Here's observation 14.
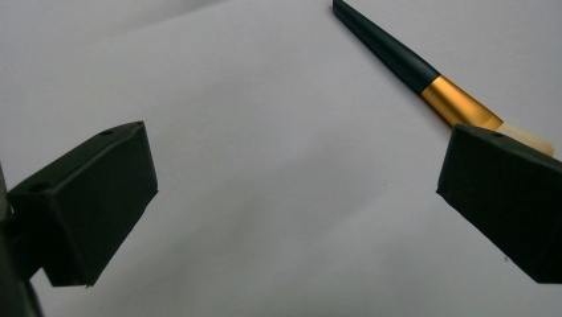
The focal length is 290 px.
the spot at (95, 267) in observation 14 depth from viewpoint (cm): 6.3
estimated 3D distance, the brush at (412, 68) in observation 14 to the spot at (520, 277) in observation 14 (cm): 13.4
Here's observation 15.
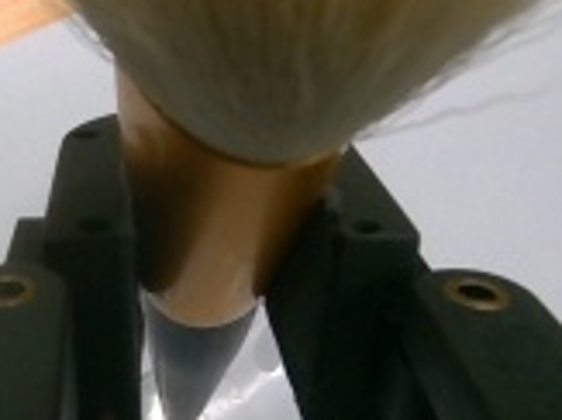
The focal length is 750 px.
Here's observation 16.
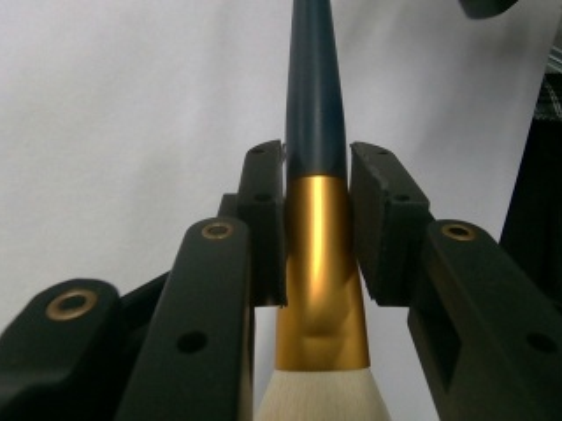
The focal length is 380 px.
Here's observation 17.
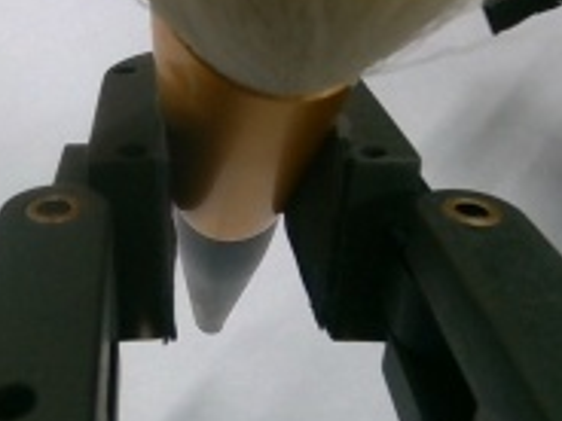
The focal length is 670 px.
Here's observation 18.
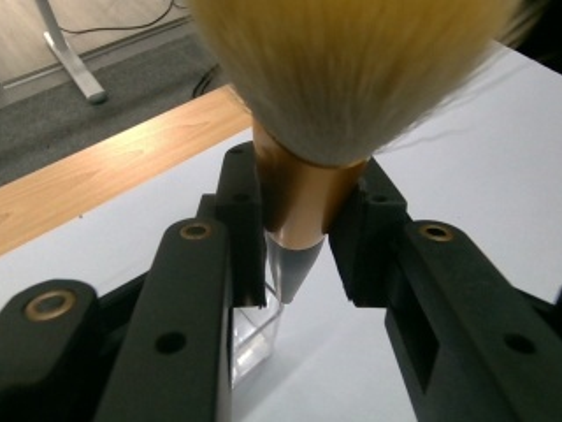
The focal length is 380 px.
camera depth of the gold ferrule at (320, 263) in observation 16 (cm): 9.9
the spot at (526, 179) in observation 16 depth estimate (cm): 23.9
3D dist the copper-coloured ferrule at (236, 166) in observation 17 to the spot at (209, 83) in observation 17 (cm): 1.6
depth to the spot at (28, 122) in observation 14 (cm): 15.4
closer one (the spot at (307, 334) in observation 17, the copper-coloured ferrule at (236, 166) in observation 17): copper-coloured ferrule at (236, 166) in observation 17
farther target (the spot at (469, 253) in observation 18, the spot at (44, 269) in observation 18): spot at (44, 269) in observation 18
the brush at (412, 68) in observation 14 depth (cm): 18.8
